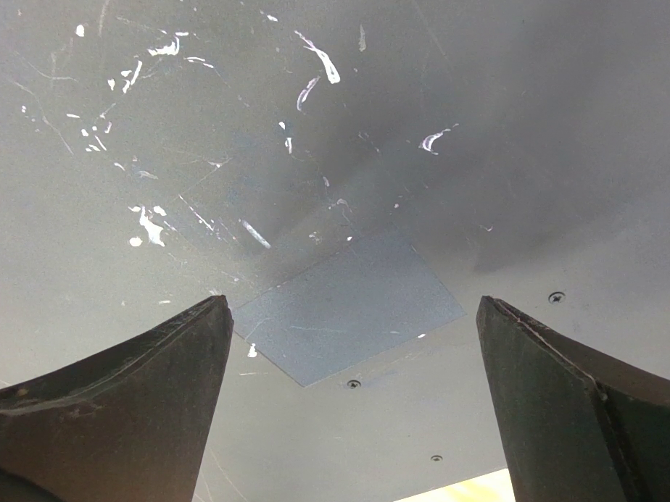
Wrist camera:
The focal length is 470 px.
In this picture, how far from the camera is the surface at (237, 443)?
Estimated at 240 mm.

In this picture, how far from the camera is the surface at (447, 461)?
Estimated at 236 mm.

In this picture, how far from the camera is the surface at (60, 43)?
Estimated at 126 mm.

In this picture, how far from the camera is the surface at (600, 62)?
Estimated at 117 mm.

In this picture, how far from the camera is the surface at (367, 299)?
Estimated at 173 mm.

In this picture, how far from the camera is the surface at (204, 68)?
Estimated at 127 mm.

